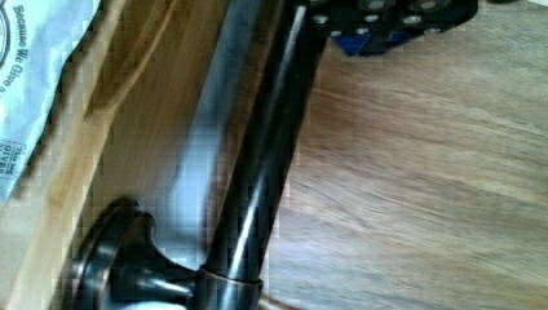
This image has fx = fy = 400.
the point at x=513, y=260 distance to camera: 216 mm.
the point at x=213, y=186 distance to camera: 224 mm.
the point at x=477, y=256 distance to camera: 216 mm.
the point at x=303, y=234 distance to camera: 217 mm.
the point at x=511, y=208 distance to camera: 220 mm.
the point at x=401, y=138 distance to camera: 225 mm.
